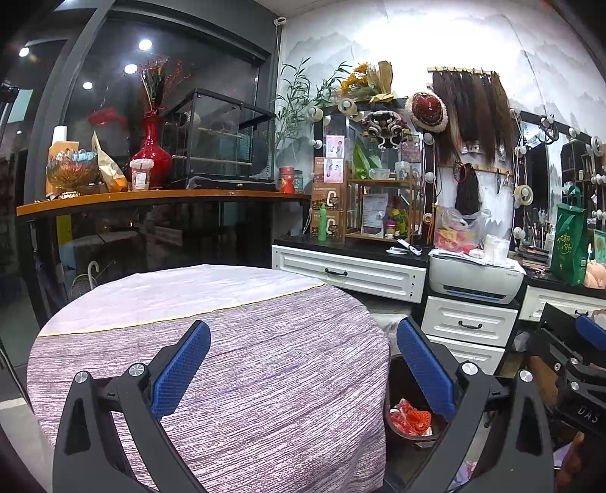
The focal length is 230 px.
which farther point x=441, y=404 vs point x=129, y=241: point x=129, y=241
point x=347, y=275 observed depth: 1.019 m
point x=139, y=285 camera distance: 0.561 m
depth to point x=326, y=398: 0.247 m
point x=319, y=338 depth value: 0.386 m
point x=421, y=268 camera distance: 0.830 m
